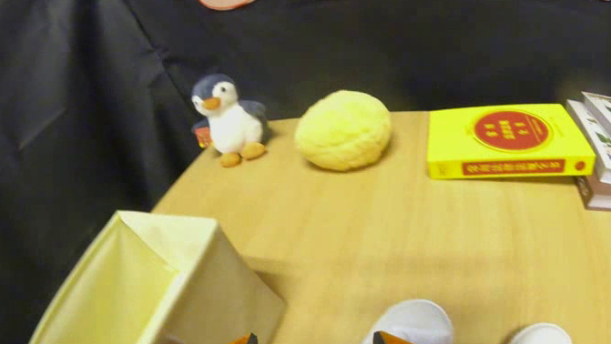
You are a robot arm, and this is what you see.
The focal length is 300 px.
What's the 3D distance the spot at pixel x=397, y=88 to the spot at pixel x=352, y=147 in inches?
About 12.7in.
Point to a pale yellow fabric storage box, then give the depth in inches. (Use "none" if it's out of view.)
x=155, y=296, 13.9in
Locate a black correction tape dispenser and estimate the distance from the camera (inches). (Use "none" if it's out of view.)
none
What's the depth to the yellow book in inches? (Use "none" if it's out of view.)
About 14.6in.
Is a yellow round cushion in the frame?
Yes.
